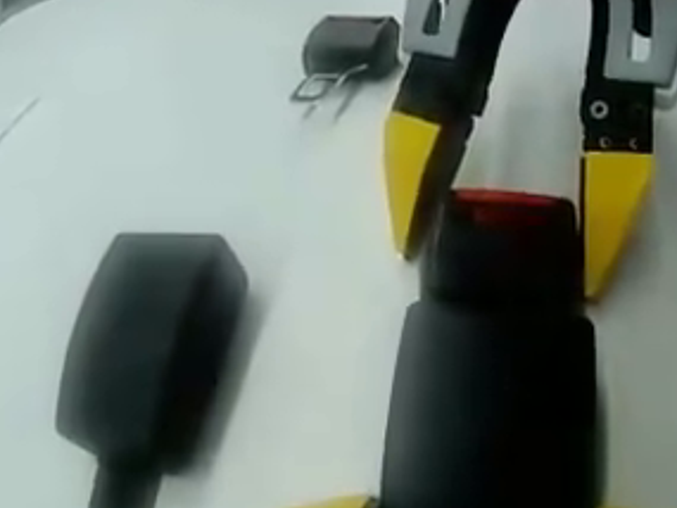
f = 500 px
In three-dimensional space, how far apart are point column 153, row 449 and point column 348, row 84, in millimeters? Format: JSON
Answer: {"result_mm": 218}
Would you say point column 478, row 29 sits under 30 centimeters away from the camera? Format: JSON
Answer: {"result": true}
